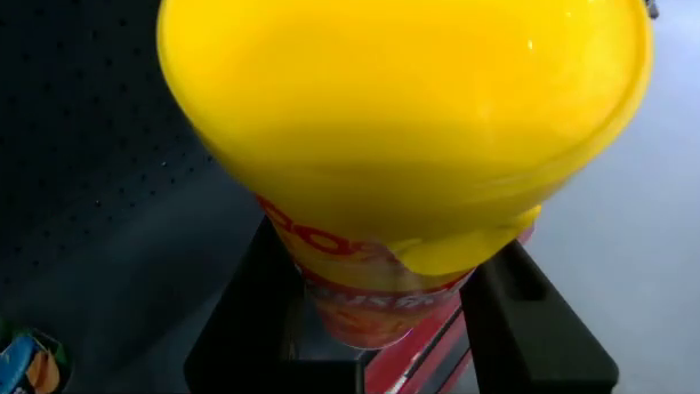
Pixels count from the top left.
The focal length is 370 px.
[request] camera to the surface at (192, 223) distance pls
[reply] It's 398 millimetres away.
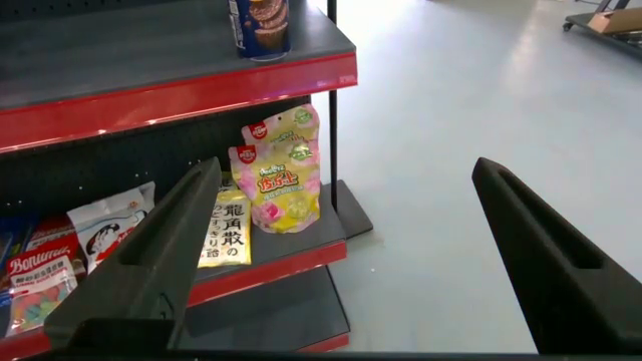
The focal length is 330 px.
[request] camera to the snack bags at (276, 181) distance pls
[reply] It's 650 millimetres away.
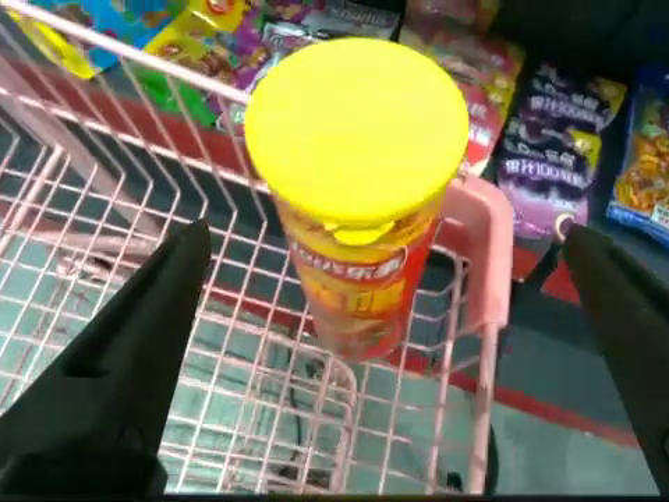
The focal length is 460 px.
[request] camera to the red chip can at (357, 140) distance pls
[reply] It's 137 millimetres away.
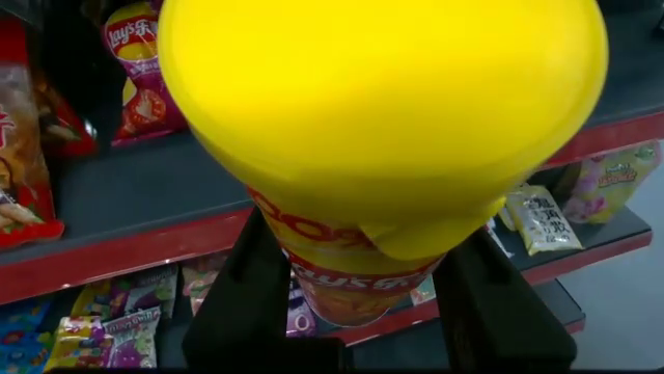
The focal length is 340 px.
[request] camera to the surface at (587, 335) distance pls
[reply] It's 1148 millimetres away.
